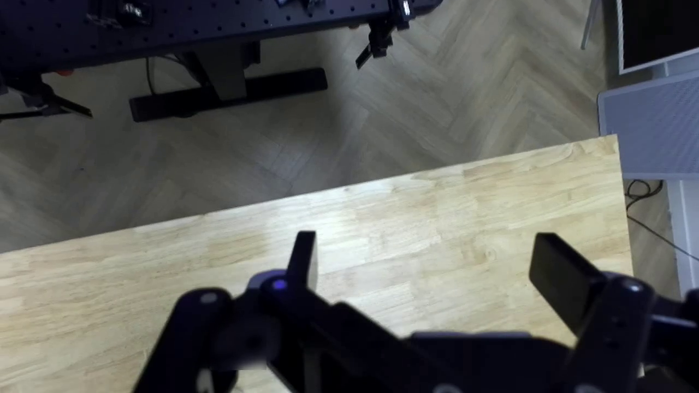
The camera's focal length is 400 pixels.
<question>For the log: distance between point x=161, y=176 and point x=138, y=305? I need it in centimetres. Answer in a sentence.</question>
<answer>Measured point to point, point x=161, y=176 and point x=138, y=305 are 95 centimetres apart.</answer>
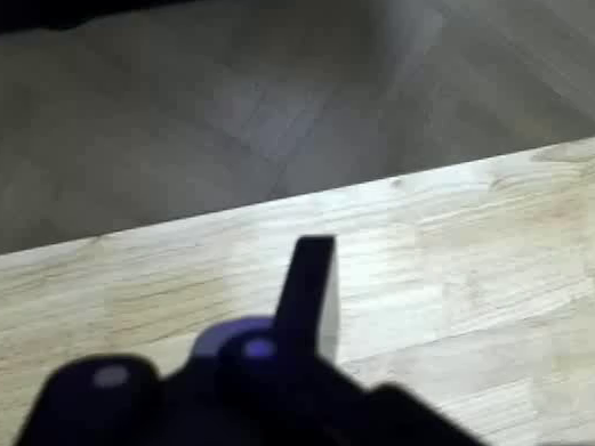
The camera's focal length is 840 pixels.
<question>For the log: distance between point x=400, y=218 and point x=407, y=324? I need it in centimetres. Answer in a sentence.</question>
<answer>Measured point to point, point x=400, y=218 and point x=407, y=324 are 9 centimetres apart.</answer>
